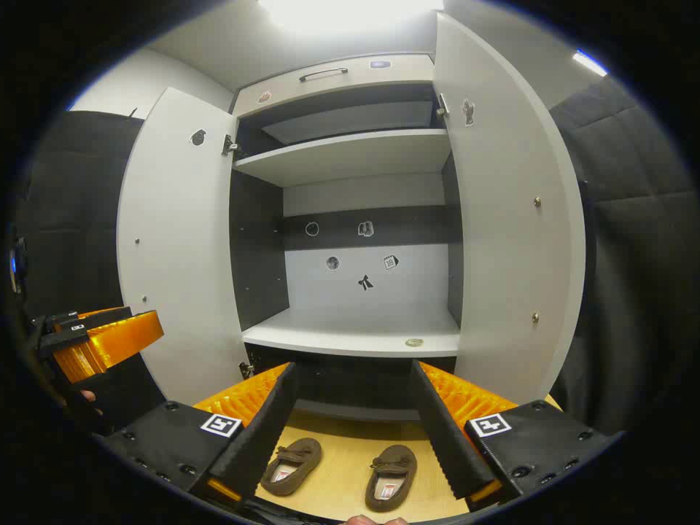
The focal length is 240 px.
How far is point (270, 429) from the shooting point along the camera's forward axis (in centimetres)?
7.7

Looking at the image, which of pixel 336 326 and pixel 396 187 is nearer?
pixel 336 326

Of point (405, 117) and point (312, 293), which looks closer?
point (405, 117)

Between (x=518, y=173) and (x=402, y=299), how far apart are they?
550mm

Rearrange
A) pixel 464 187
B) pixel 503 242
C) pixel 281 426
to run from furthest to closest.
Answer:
1. pixel 464 187
2. pixel 503 242
3. pixel 281 426

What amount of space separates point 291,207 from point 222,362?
55.1 cm

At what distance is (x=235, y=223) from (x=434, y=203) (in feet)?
1.736

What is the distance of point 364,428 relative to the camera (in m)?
0.452

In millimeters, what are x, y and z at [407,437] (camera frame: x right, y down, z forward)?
(137, 482, 403)

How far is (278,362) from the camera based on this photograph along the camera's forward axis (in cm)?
59.9

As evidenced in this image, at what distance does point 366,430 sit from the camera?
443 mm

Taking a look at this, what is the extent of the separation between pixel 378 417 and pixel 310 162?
0.670 m

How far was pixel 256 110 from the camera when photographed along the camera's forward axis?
412mm

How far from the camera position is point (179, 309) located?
0.319 m

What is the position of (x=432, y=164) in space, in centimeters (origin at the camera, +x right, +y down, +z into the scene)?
(21.2, -28.9, 52.8)

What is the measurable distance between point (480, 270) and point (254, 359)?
53.5 cm

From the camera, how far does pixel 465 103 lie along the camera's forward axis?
8.76 inches

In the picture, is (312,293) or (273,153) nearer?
(273,153)

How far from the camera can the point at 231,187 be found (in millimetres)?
466

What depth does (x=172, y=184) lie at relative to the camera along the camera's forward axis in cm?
29.7

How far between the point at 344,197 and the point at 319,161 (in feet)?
0.621

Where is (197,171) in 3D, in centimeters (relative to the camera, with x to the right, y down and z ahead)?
(-29.7, -20.1, 34.9)

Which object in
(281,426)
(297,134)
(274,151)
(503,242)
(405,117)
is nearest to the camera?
(281,426)
